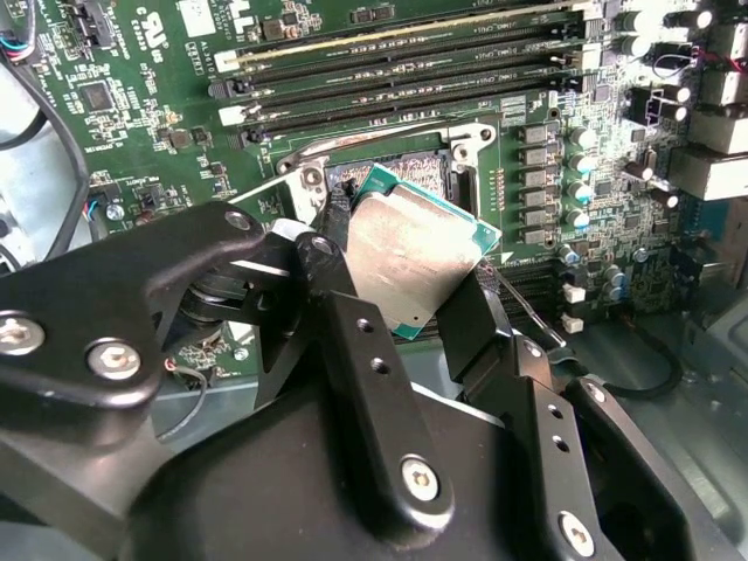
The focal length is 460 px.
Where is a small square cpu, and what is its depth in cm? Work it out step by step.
Pixel: (415, 250)
Opposite edges: (348, 225), (456, 286)
Apparent size = √((456 − 348)² + (286 − 225)²) = 124 px
Real size ≈ 4.0 cm
Distance = focal length × real size ÷ apparent size = 460 × 4.0 ÷ 124 = 14.8 cm
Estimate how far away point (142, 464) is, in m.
0.062
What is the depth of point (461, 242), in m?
0.143
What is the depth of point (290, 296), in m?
0.115
